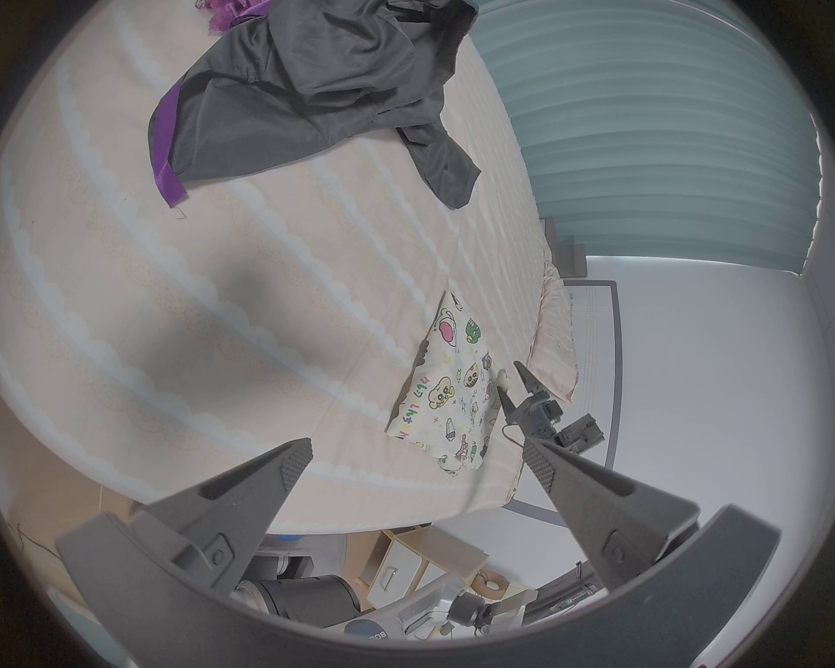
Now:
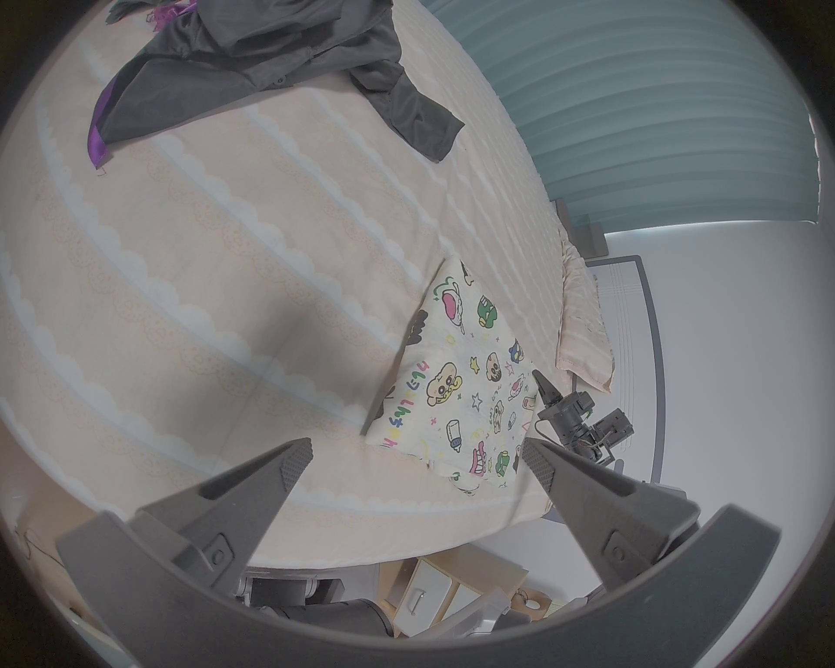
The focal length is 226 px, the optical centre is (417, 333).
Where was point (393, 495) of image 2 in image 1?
[401, 474]
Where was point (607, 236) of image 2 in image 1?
[588, 259]
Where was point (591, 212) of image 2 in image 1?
[577, 234]
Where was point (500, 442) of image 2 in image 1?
[474, 435]
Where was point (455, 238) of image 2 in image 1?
[459, 278]
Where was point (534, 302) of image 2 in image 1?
[512, 323]
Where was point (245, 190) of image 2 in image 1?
[321, 251]
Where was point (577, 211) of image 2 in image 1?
[564, 231]
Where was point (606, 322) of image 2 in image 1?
[575, 339]
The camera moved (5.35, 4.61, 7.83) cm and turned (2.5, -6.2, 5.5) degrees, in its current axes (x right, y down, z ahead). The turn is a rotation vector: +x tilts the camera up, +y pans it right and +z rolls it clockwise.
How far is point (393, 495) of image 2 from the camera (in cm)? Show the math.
In image 1: (401, 474)
Lens distortion: too large to triangulate
Estimated depth: about 20.4 cm
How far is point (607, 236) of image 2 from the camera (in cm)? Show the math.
In image 1: (588, 259)
Lens distortion: too large to triangulate
Estimated depth: about 125.7 cm
